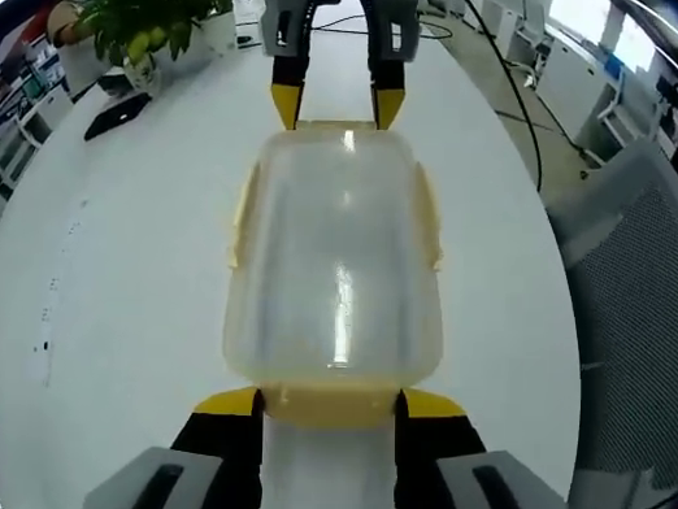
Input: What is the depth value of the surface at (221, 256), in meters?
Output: Looks like 0.221 m.
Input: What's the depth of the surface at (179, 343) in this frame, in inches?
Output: Roughly 7.3 in from the viewpoint.
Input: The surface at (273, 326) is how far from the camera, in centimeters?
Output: Close to 16.9 cm.
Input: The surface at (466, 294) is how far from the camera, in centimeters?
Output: 20.5 cm or so.
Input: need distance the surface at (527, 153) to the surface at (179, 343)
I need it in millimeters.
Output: roughly 2103 mm
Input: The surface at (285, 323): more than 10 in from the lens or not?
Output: No.
